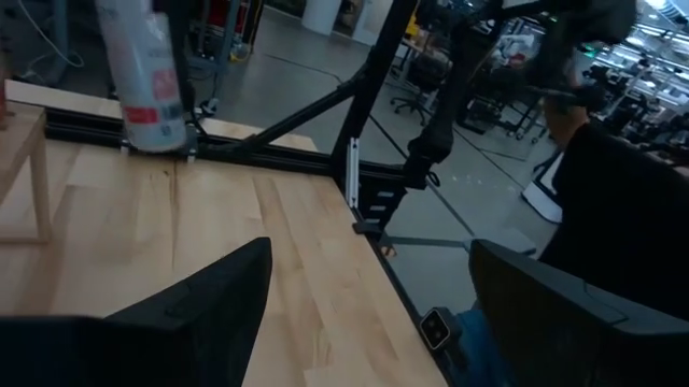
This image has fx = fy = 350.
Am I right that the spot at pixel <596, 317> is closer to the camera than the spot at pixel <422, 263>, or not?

Yep.

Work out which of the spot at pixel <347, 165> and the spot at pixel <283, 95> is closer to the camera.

The spot at pixel <347, 165>.

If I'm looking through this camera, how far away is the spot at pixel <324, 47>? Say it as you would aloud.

Five hundred eighty centimetres.

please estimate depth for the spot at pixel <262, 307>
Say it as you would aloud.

Ten centimetres.

